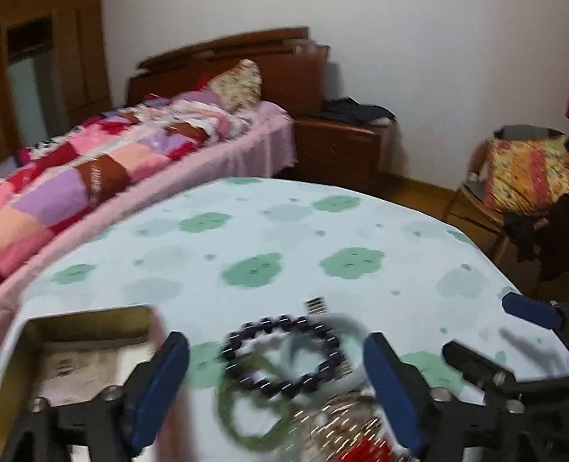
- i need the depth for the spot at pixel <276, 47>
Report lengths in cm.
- 155.3 cm
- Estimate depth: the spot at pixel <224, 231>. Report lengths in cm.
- 34.8 cm
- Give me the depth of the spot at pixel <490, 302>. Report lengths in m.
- 0.223 m
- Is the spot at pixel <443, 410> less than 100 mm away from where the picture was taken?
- yes
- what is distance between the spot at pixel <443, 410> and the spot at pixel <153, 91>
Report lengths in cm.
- 267.8 cm
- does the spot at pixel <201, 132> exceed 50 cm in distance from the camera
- yes
